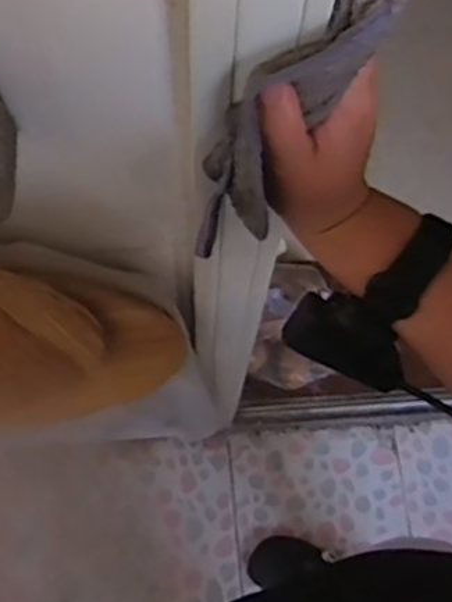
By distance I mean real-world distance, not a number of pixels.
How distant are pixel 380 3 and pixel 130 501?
1271mm

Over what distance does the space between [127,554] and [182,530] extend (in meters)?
0.11

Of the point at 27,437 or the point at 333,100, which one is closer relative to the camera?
the point at 333,100

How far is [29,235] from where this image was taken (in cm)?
51.1

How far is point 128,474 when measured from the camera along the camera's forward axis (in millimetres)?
1460

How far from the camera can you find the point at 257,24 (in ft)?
1.07

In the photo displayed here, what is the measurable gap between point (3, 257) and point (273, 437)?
108.0 cm

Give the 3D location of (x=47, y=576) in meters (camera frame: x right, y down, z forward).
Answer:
(-0.327, 0.506, 1.417)

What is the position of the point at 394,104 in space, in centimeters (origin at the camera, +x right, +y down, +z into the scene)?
(39.8, -46.5, 184.4)

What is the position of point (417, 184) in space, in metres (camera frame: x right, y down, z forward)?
(0.454, -0.277, 1.851)

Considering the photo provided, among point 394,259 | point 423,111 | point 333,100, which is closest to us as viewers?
point 333,100

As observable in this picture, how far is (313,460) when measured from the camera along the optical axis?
1.52 meters

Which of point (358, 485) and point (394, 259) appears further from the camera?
point (358, 485)

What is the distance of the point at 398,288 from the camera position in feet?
1.40

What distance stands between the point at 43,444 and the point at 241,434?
0.38 metres

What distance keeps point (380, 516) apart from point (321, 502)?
0.11 metres

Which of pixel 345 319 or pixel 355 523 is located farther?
pixel 355 523

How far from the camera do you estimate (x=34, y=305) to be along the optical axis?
1.862ft

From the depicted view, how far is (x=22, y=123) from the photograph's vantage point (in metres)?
0.40

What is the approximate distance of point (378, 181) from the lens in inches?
73.27

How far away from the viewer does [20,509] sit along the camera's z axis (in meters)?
1.43

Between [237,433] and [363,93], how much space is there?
3.925 feet

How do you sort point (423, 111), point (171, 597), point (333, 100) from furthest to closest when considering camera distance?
point (423, 111) > point (171, 597) > point (333, 100)
